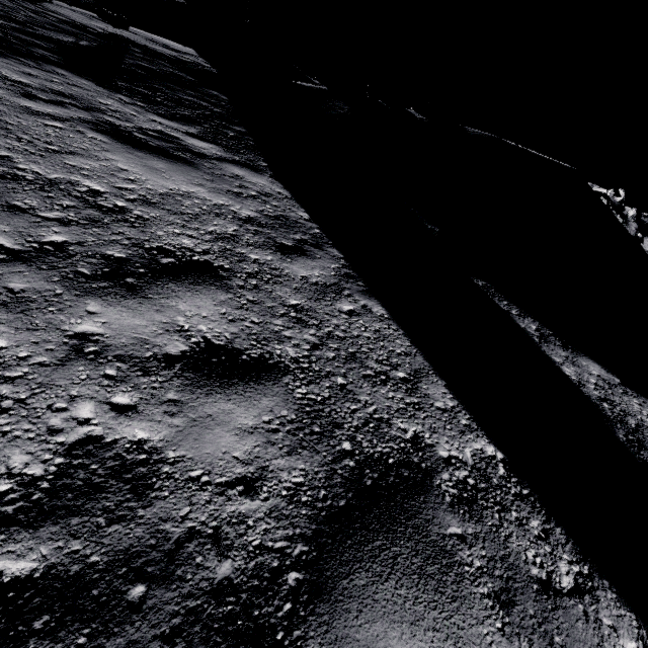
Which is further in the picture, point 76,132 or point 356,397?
point 76,132

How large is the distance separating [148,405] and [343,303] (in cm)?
201

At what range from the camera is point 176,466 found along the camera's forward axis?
4.75 feet

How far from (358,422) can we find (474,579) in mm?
941

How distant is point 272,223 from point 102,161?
75.8 inches

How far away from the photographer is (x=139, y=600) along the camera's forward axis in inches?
42.5

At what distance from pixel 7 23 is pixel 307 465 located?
1151 cm

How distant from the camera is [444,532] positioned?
1.72m

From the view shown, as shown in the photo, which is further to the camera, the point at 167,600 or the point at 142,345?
the point at 142,345

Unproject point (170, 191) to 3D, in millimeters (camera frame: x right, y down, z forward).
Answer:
(-1713, -1475, 3617)

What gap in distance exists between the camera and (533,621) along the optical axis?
1.54 m

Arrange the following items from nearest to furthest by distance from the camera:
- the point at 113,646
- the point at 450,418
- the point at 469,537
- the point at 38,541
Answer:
the point at 113,646 → the point at 38,541 → the point at 469,537 → the point at 450,418

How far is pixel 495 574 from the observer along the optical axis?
1650 mm

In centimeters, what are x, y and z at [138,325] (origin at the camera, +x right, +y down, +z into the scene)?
(-113, 1, 198)

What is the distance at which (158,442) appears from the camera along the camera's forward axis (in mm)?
1493

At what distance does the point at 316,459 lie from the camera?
175cm

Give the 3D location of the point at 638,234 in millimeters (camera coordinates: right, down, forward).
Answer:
(15055, -4291, 15516)

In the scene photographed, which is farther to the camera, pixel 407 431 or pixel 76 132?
pixel 76 132

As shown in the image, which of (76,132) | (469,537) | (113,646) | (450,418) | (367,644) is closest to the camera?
(113,646)

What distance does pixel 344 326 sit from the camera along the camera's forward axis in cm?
288

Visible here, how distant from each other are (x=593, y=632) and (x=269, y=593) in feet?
5.51

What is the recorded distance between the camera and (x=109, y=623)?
3.34 feet

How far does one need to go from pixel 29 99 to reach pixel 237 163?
108 inches
